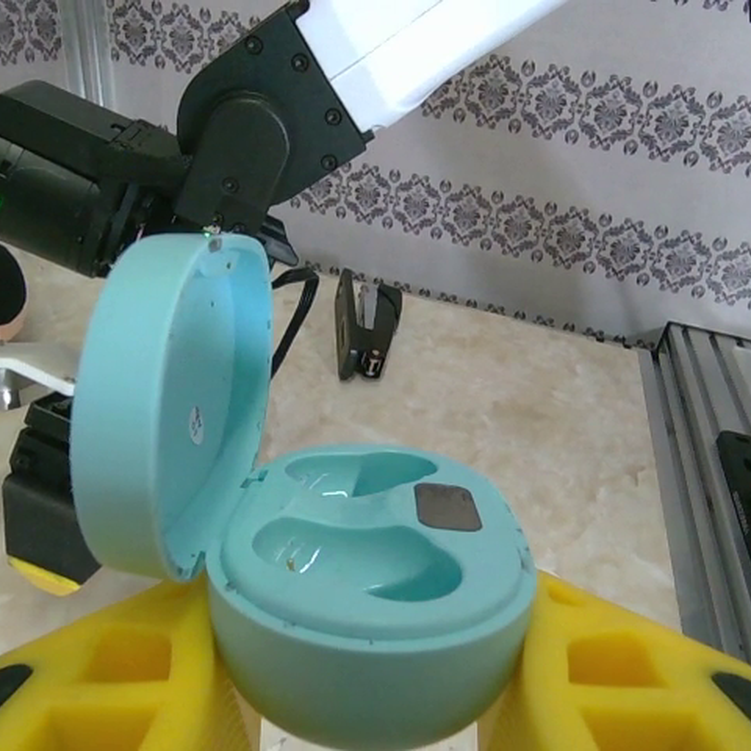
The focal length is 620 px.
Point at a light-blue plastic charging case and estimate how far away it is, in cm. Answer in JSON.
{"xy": [371, 578], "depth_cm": 7.6}
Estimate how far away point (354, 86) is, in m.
0.233
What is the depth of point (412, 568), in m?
0.076
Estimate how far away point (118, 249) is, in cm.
27.5
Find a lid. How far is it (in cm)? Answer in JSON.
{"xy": [166, 363], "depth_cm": 5.9}
